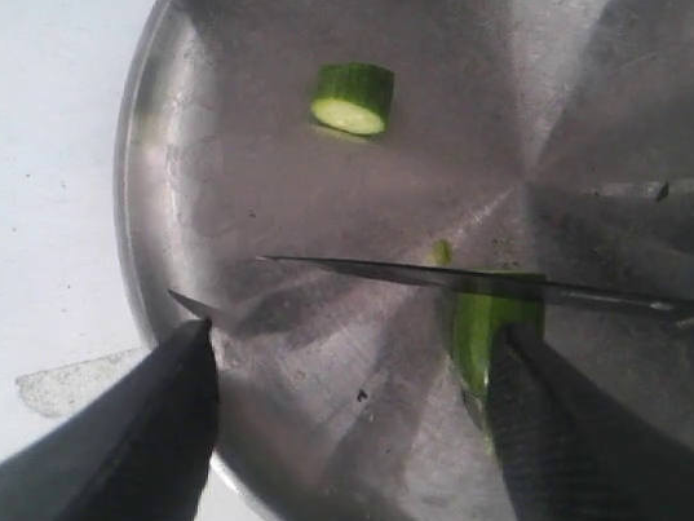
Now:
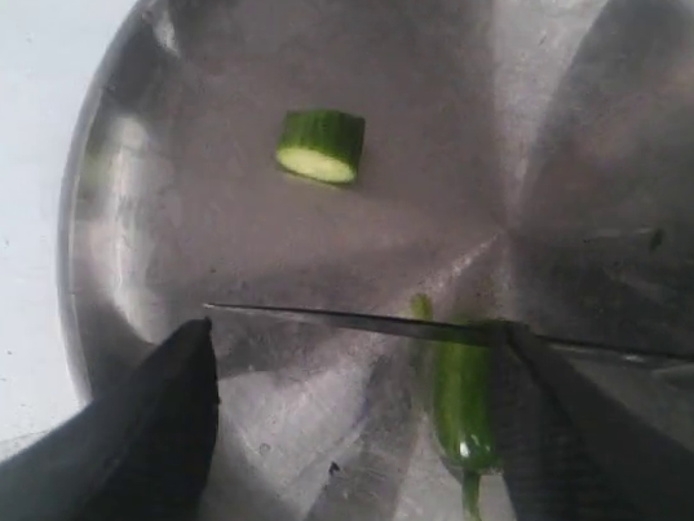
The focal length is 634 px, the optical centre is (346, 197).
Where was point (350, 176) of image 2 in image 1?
[380, 128]
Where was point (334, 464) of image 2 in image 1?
[361, 392]
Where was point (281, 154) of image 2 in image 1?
[315, 106]
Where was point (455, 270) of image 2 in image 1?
[475, 219]
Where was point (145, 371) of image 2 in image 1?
on the gripper
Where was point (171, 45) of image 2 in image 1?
[213, 0]
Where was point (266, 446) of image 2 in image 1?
[301, 373]
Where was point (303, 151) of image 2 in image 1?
[337, 103]
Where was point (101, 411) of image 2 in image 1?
on the gripper
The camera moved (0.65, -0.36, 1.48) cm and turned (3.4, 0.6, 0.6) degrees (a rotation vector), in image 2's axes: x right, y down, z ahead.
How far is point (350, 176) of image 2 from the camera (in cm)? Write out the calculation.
Same point in image 1: (380, 128)
Lens distortion: small
With the camera's turn undone = (380, 128) rotated by (-3.4, -0.6, -0.6) degrees = (373, 166)
Shift in x = 373 - 350 = 23 px
Pixels from centre = 373 - 346 = 27 px
Depth = (focal length * move right - pixels from centre * move ahead) / shift = (634 * 0.65 - 27 * 1.48) / 23 = (412.1 - 39.96) / 23 = 372.14 / 23 = 16.2 cm
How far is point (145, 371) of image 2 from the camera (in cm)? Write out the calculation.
Same point in image 1: it moves with the camera, so can't triangulate
Depth by eye: about 9.5 cm
